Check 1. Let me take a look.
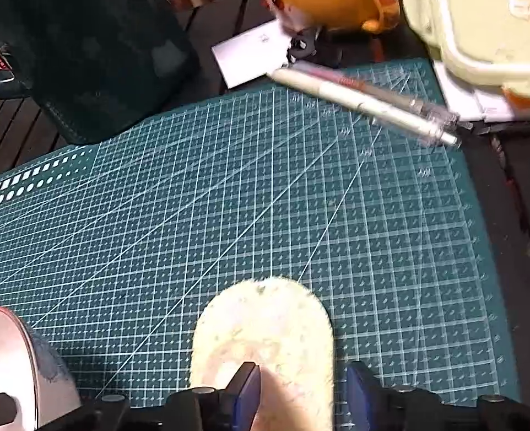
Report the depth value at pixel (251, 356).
17.0 cm
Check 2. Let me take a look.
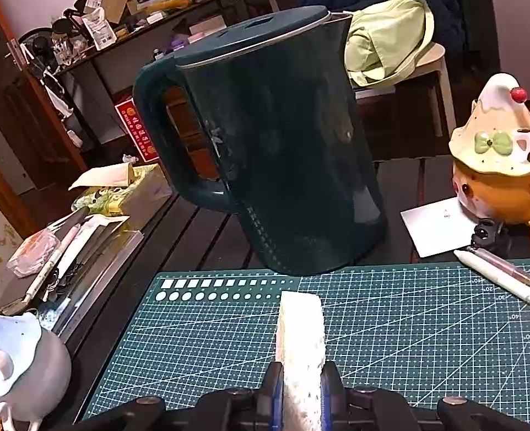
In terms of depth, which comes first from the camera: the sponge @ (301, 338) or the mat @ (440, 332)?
the sponge
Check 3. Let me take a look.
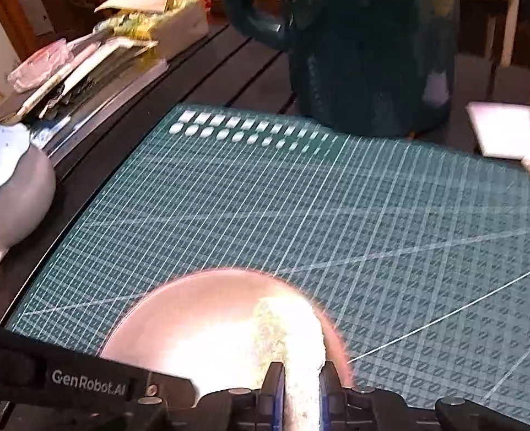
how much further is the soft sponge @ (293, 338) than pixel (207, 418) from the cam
5.1 cm
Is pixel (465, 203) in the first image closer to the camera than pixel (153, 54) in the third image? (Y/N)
Y
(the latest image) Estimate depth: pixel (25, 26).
152.6 cm
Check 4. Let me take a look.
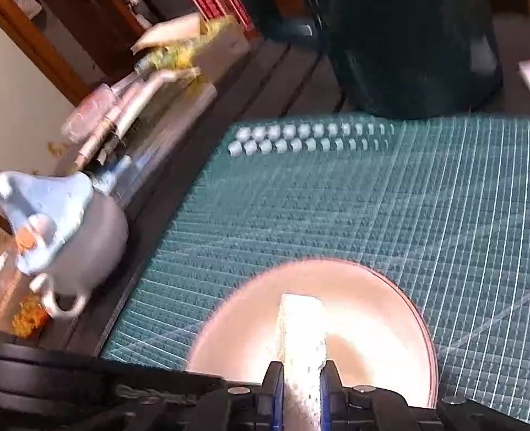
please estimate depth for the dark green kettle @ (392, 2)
24.9 cm
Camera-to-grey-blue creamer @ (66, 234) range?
32.5 cm
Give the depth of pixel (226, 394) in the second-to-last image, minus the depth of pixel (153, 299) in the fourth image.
-24.1 cm
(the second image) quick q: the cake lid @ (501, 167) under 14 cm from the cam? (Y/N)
N
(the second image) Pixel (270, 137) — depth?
32.8 cm
